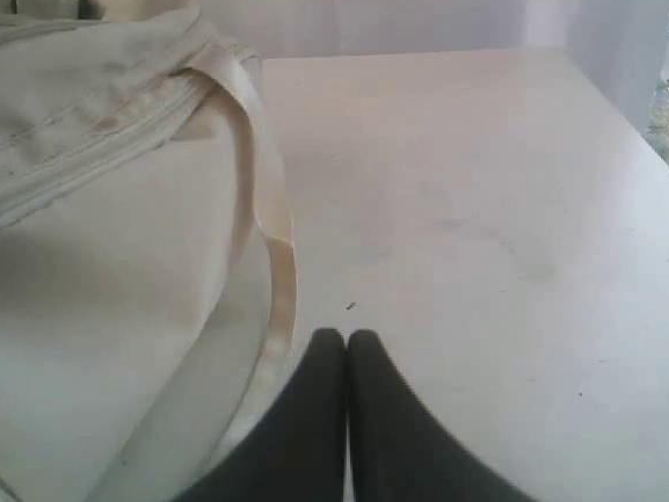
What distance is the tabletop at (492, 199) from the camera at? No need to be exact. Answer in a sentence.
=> The distance between the lens and the tabletop at (492, 199) is 17 in.
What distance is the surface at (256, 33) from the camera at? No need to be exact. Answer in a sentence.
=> The distance between the lens and the surface at (256, 33) is 29 in.
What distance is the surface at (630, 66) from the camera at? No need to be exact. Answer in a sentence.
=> The distance between the lens and the surface at (630, 66) is 31 in.
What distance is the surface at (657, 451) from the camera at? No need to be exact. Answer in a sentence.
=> The distance between the lens and the surface at (657, 451) is 11 in.
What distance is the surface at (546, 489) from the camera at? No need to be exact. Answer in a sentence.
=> The distance between the lens and the surface at (546, 489) is 10 in.
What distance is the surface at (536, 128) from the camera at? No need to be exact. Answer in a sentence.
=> The distance between the lens and the surface at (536, 128) is 21 in.
